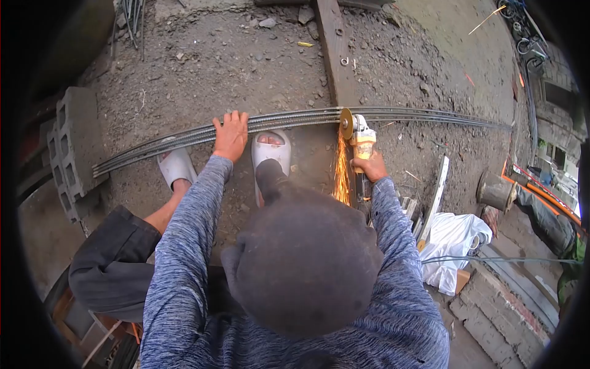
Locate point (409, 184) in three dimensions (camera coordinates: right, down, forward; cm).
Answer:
(50.2, -0.5, 81.2)

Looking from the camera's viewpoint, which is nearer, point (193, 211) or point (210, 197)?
point (193, 211)

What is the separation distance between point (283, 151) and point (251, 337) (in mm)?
481

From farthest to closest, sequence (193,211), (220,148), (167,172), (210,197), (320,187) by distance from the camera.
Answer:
(320,187), (167,172), (220,148), (210,197), (193,211)

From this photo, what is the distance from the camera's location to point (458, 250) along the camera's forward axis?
663mm

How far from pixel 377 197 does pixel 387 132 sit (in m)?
0.344

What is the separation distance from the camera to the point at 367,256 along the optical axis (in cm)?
11.8

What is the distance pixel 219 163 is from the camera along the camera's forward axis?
14.57 inches

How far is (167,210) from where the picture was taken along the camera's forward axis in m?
0.380

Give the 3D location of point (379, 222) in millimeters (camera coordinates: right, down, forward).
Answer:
(203, 102, 481)

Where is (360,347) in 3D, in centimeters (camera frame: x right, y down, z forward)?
(7.3, 21.2, 16.9)

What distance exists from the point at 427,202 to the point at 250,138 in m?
0.955

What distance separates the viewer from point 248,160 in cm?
58.4

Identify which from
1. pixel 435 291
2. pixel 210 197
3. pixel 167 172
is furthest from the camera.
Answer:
pixel 435 291

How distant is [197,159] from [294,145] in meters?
0.325

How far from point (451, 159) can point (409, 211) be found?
47.2 cm

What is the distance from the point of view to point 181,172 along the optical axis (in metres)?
0.479

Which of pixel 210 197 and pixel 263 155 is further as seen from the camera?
pixel 263 155

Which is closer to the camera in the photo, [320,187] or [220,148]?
[220,148]

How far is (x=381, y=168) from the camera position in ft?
1.659

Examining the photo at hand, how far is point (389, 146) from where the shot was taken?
0.724 meters

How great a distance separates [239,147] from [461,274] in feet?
3.648

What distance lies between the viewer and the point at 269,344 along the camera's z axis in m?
0.184
